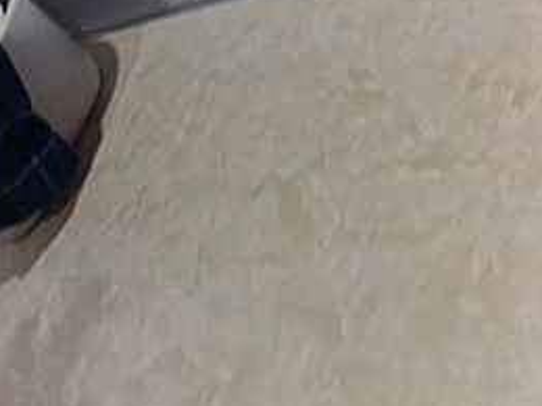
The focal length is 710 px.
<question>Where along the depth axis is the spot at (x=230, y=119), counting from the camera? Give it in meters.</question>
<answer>0.578 m.</answer>
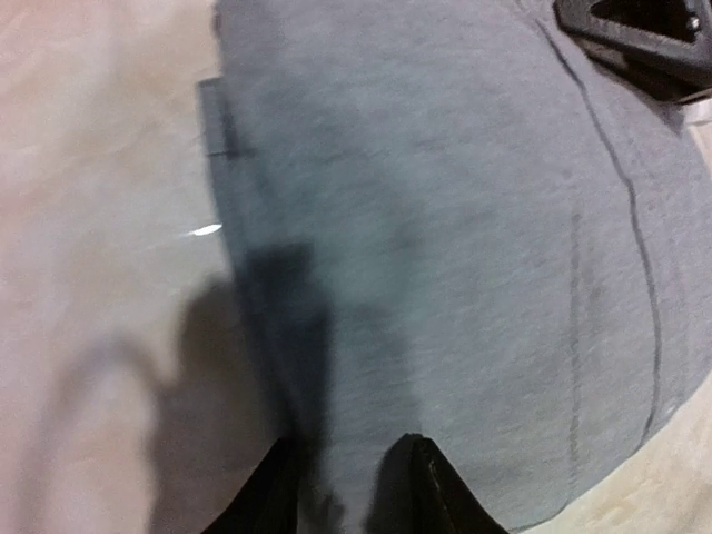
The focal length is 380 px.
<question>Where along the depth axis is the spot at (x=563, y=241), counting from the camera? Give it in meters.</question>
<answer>0.120 m.</answer>
